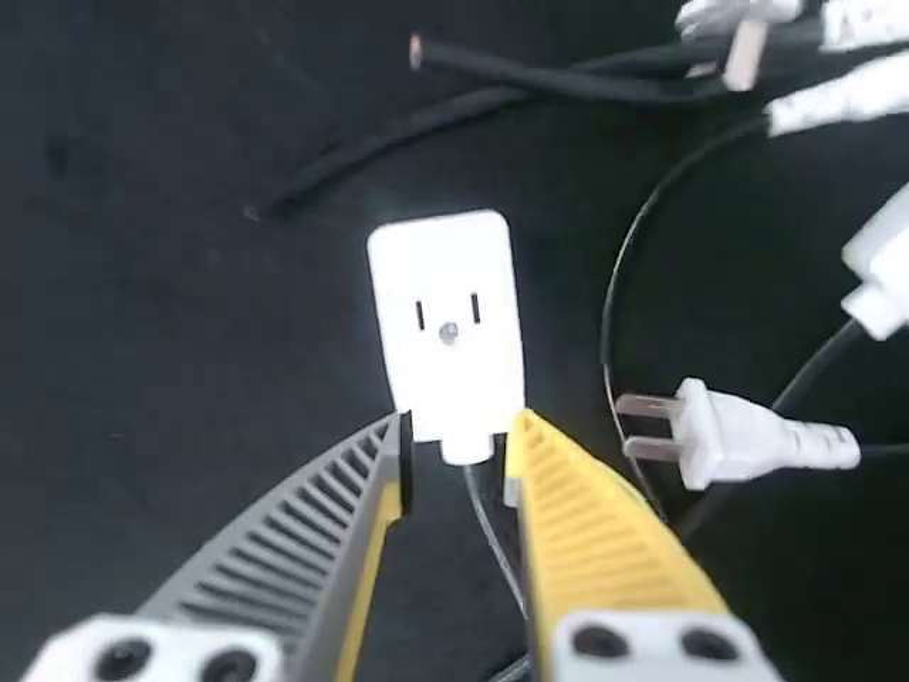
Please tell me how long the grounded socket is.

5.6 cm

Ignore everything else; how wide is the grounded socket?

3.1 cm

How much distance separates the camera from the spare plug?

14.4 cm

